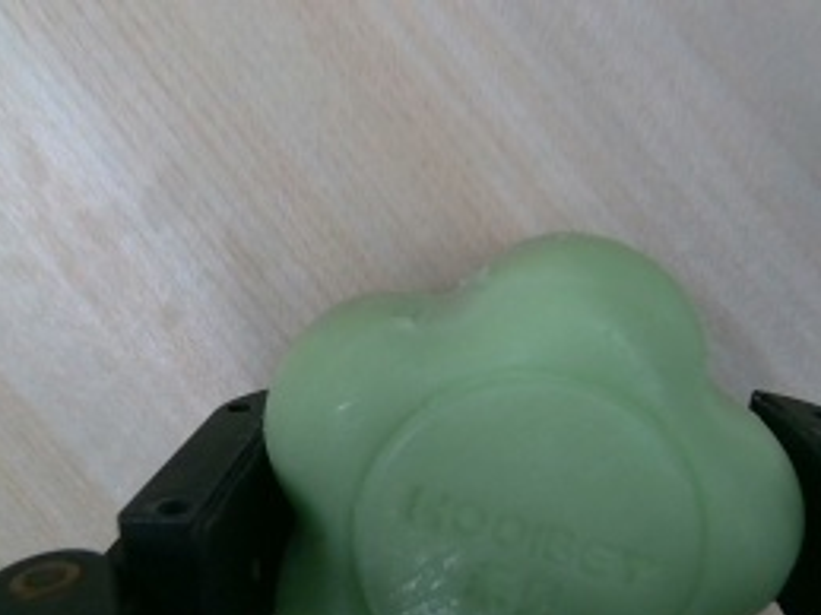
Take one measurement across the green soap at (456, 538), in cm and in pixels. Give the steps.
True size ≈ 5.5 cm
Edges: (280, 598), (769, 432)
Apparent size = √((769 - 280)² + (598 - 432)²) = 516 px
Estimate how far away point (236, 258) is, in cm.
10.7
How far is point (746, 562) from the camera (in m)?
0.066
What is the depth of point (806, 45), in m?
0.102
